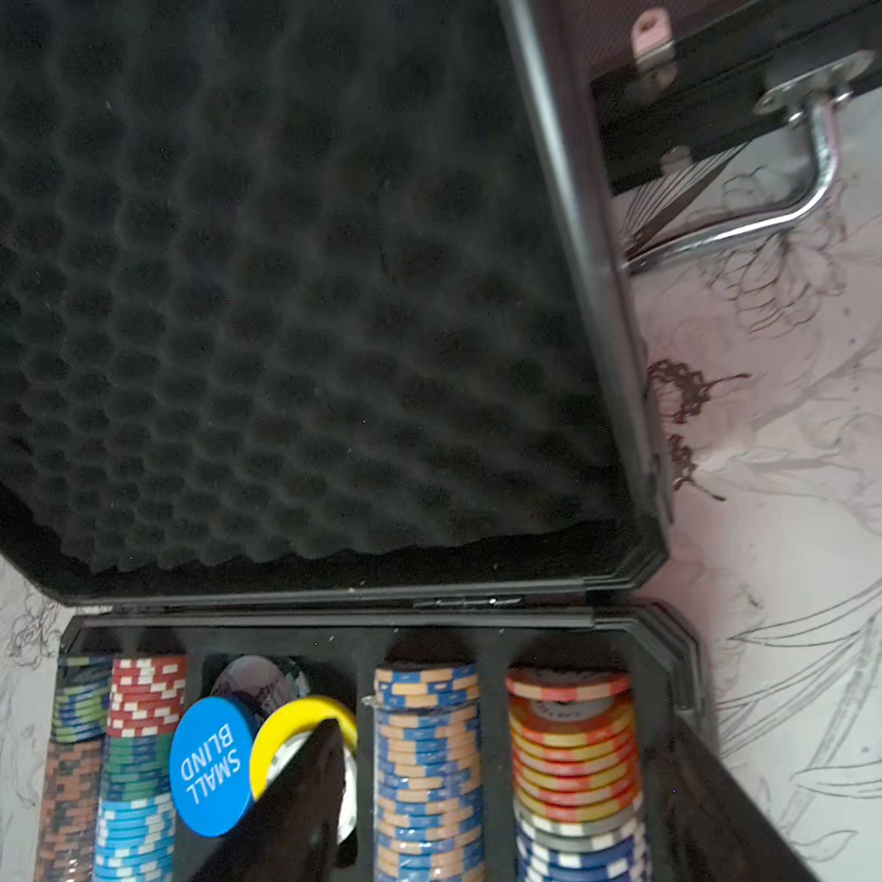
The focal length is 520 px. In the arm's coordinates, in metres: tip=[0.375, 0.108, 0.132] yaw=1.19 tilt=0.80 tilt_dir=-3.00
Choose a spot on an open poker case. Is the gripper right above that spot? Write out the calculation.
Open poker case: at (574, 241)
Spot straight below the gripper: (598, 687)
Gap right in the picture ≈ 0.015 m, ignoring height (the point only appears left of the landing spot because of the viewpoint)
Gap up in the picture ≈ 0.095 m
Picture right, in the arm's axes = (cos(yaw), sin(yaw)) = (cos(1.19), sin(1.19)) = (0.372, 0.928)
Picture up, in the arm's axes = (-sin(yaw), cos(yaw)) = (-0.928, 0.372)
Move = gap right × picture right + gap up × picture up = 0.015 × (0.372, 0.928) + 0.095 × (-0.928, 0.372) = (-0.083, 0.049) m
Goal = tip + move = (0.375, 0.108) + (-0.083, 0.049) = (0.292, 0.157) m
Distance to move = √((-0.083)² + 0.049²) = 0.096 m
Lined up (within 0.02 m)? 0.096 ≥ 0.02, so no
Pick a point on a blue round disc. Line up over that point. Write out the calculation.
Blue round disc: at (211, 765)
Spot straight below the gripper: (598, 687)
Gap right in the picture ≈ -0.168 m
Gap up in the picture ≈ -0.046 m
Picture right, in the arm's axes = (cos(yaw), sin(yaw)) = (cos(1.19), sin(1.19)) = (0.372, 0.928)
Picture up, in the arm's axes = (-sin(yaw), cos(yaw)) = (-0.928, 0.372)
Move = gap right × picture right + gap up × picture up = -0.168 × (0.372, 0.928) + (-0.046) × (-0.928, 0.372) = (-0.020, -0.173) m
Goal = tip + move = (0.375, 0.108) + (-0.020, -0.173) = (0.355, -0.065) m
Distance to move = √((-0.020)² + (-0.173)²) = 0.174 m
Lined up before moving (within 0.02 m)? 0.174 ≥ 0.02, so no
